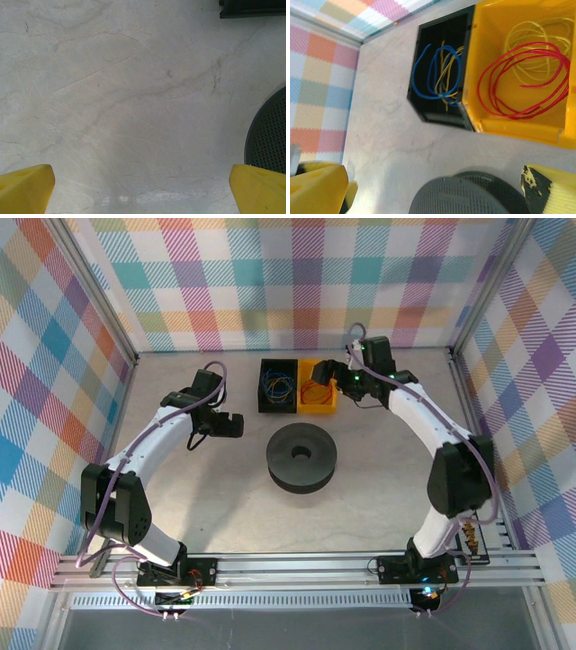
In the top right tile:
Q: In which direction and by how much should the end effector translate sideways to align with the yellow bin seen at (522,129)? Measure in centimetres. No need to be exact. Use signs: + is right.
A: 11
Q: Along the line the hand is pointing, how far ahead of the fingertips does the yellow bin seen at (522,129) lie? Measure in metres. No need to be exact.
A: 0.11
